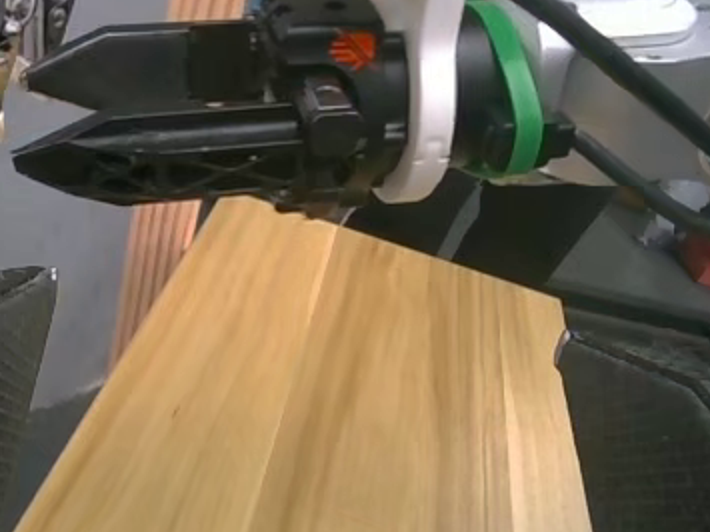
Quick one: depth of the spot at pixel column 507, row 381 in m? Its depth is about 0.497 m.
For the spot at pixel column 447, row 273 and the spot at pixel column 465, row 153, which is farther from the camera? The spot at pixel column 447, row 273.
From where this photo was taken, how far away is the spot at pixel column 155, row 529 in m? It's roughly 0.365 m from the lens.
